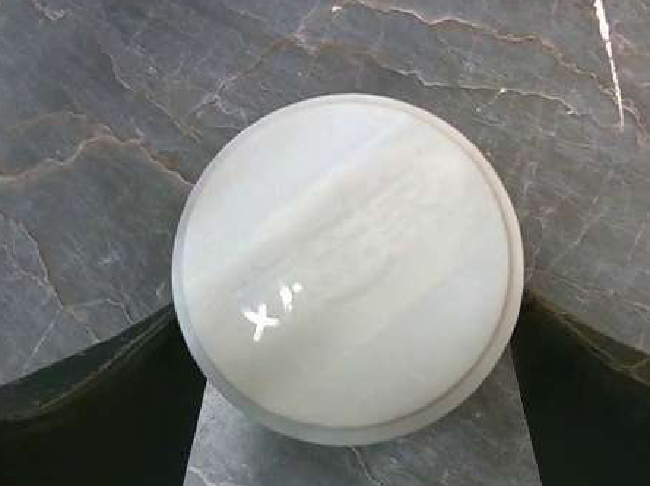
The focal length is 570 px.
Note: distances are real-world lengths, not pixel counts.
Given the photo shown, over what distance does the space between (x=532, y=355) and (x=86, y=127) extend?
162 mm

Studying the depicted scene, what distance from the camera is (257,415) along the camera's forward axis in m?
0.102

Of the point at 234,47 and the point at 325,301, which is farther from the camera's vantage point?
the point at 234,47

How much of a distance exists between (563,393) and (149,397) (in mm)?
79

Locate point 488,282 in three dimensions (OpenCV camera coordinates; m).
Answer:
(0.029, 0.007, 0.098)

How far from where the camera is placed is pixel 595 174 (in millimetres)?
171

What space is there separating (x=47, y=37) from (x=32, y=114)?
0.030 m

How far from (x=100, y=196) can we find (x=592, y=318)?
0.162 metres

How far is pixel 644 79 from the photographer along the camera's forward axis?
0.174 m

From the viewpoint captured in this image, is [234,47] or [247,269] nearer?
[247,269]

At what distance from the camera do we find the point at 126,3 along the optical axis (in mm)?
208

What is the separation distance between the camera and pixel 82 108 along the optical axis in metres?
0.203

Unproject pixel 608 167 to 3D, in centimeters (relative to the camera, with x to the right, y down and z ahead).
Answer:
(8.8, -2.4, 17.1)

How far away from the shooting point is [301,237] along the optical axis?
0.342ft

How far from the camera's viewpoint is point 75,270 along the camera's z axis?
19.2 cm

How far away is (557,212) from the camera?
0.171 meters

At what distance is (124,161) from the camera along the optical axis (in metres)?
0.197

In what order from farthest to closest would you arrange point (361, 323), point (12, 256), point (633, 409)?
point (12, 256) → point (361, 323) → point (633, 409)

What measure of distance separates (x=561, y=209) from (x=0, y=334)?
0.184m

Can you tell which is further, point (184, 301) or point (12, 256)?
point (12, 256)

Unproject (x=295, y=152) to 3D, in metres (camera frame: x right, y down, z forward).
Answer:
(-0.005, -0.017, 0.108)

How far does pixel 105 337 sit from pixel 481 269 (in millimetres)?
133

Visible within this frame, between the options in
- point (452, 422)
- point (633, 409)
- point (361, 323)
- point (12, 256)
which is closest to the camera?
point (633, 409)
